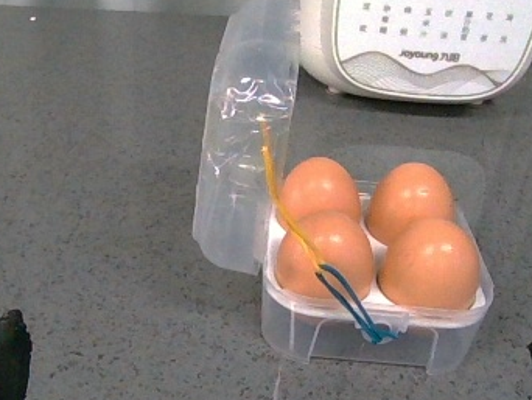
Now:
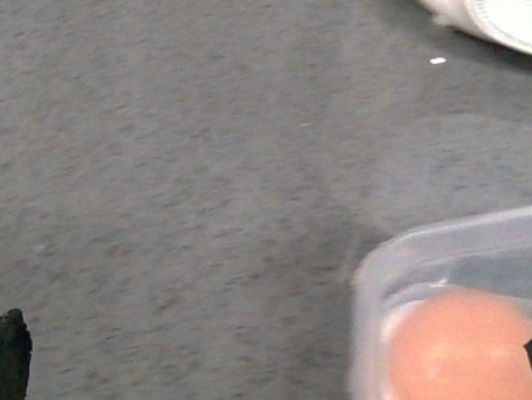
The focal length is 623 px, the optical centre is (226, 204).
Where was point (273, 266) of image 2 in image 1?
hidden
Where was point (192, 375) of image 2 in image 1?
[168, 250]
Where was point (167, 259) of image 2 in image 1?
[151, 205]
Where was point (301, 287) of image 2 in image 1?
hidden
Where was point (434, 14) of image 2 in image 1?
[328, 86]
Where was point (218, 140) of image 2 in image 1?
[182, 154]
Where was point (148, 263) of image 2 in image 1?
[140, 207]
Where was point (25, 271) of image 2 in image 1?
[64, 214]
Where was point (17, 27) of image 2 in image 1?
[49, 110]
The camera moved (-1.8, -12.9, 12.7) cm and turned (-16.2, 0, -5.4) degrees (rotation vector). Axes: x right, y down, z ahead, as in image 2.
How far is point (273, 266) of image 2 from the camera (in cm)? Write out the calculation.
Match in image 1: hidden, so can't triangulate
Depth by eye ≈ 23.6 cm
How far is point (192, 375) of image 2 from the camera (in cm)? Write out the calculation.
Match in image 1: (168, 250)
Lens distortion: small
Corrected for the turn = (168, 250) rotated by (16.2, 0, 5.4) degrees = (171, 66)
Disparity in y = 66 - 375 = -309 px
Pixels from centre = 66 - 204 = -138 px
Depth = (focal length * move down - pixels from centre * move ahead) / disparity = (623 * (-12.9) - (-138) * 12.7) / (-309) = (-8036.7 - (-1752.6)) / (-309) = -6284.1 / (-309) = 20.3 cm
